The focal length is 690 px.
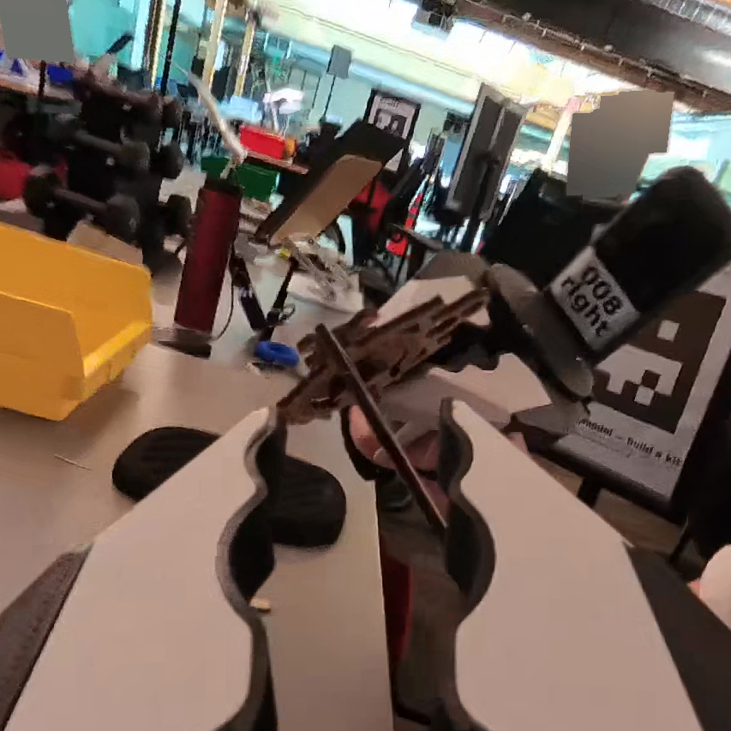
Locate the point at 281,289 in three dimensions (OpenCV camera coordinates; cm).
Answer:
(-17.6, -14.8, 149.4)

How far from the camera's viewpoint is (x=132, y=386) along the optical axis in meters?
0.71

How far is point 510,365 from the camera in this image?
27.1 centimetres

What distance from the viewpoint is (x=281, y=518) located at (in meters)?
0.51

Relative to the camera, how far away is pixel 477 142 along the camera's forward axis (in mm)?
1929

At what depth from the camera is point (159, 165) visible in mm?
1345

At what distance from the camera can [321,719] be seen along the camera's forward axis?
35.1cm

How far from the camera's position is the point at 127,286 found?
0.75m

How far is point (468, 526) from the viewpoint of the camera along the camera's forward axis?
99 mm

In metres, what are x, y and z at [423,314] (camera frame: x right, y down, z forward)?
(0.016, -0.012, 0.196)

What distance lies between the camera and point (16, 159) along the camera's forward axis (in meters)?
4.62
